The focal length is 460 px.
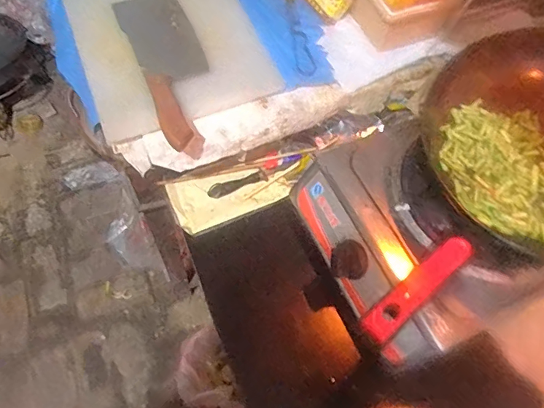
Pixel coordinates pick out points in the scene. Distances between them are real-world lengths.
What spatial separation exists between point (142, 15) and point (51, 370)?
0.998 meters

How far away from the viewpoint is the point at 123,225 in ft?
3.707

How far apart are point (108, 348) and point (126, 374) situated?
3.46 inches

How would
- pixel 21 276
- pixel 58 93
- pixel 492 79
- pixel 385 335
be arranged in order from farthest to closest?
1. pixel 58 93
2. pixel 21 276
3. pixel 492 79
4. pixel 385 335

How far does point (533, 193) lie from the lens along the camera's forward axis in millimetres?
590

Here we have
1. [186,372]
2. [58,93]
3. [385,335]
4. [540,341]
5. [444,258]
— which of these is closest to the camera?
[385,335]

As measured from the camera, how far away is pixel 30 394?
121.7 cm

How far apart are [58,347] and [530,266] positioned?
3.843 ft

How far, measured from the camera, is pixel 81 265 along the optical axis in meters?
1.352

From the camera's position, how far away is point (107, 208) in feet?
4.779

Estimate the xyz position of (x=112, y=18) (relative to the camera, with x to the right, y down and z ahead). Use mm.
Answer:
(-239, -278, 680)

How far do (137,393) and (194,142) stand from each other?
2.870 ft

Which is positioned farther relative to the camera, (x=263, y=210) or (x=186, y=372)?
(x=186, y=372)

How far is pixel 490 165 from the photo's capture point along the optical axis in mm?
595

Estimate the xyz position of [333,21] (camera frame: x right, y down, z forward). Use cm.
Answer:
(9.2, -27.6, 70.0)

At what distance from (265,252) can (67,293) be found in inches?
33.58

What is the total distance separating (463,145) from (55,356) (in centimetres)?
115.8

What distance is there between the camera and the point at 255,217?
0.726 meters

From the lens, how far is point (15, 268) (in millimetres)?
1361

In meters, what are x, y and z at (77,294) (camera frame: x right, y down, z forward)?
(-0.557, 0.258, 1.316)

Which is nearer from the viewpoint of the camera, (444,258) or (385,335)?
(385,335)

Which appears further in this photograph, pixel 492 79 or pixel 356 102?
pixel 356 102

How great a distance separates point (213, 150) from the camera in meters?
0.646
